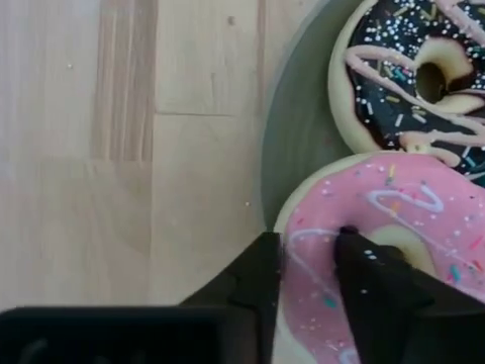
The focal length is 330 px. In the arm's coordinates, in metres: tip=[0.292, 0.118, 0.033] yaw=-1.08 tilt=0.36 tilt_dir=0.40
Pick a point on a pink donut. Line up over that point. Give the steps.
Pink donut: pixel (396, 243)
Going straight down, the gripper lands at: (308, 239)
Gap right in the picture ~ 0.024 m
Gap up in the picture ~ 0.002 m
Picture right, in the arm's axes = (cos(yaw), sin(yaw)) = (cos(-1.08), sin(-1.08)) = (0.471, -0.882)
Picture up, in the arm's axes = (-sin(yaw), cos(yaw)) = (0.882, 0.471)
Move = gap right * picture right + gap up * picture up = 0.024 * (0.471, -0.882) + 0.002 * (0.882, 0.471) = (0.013, -0.020) m
New position = tip + move = (0.292, 0.118) + (0.013, -0.020) = (0.305, 0.098) m
Length of the move = sqrt(0.013**2 + (-0.020)**2) = 0.024 m
Already lined up (within 0.02 m)? 0.024 >= 0.02, so no
